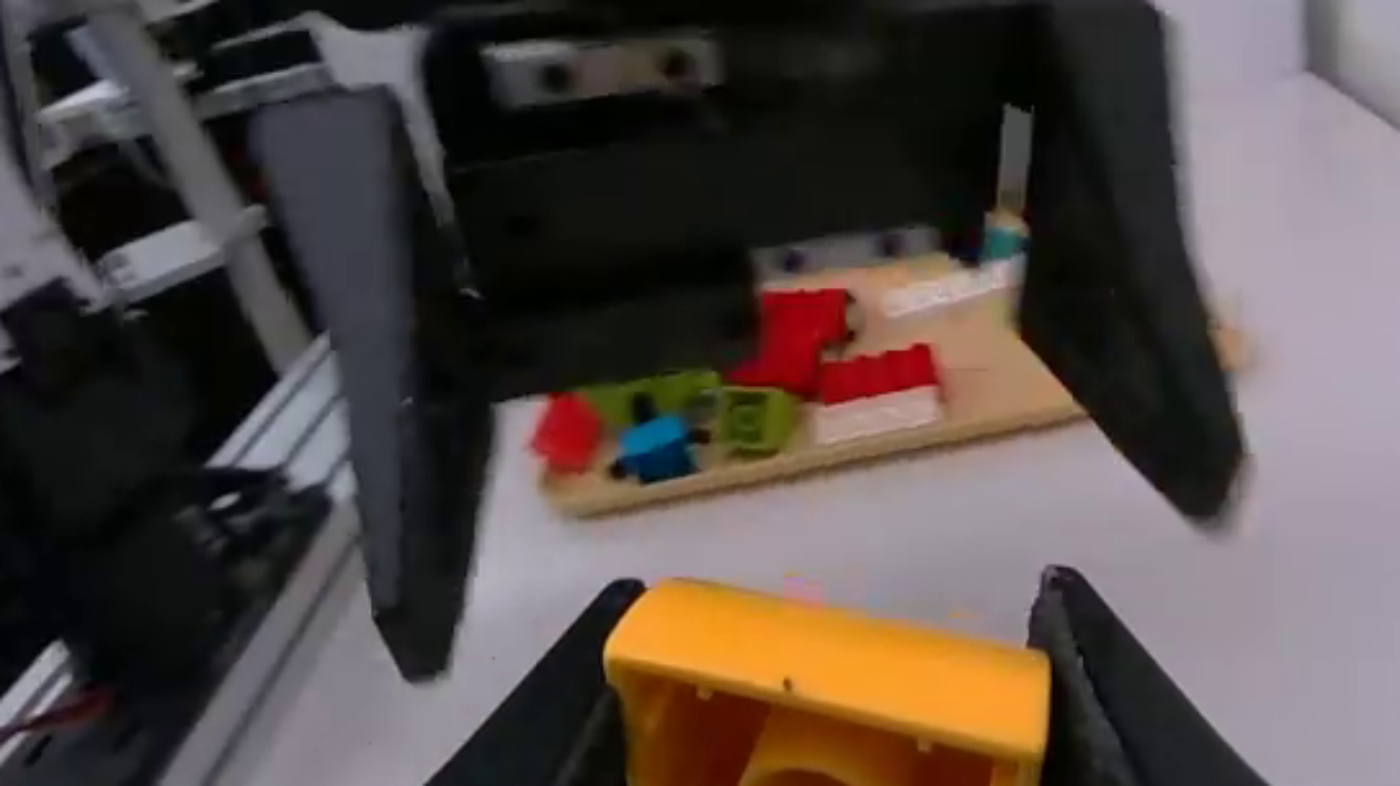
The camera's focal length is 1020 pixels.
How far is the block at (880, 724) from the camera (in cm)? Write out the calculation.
Physical size: about 2.8 cm
Opposite edges: (625, 724), (1045, 724)
Size in pixels = 1045 - 625 = 420 px
Distance from the camera = focal length * physical size / size in pixels = 1020 * 2.8 / 420 = 6.8 cm
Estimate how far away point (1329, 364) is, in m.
0.497
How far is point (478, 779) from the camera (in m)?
0.060
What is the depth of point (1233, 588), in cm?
39.2
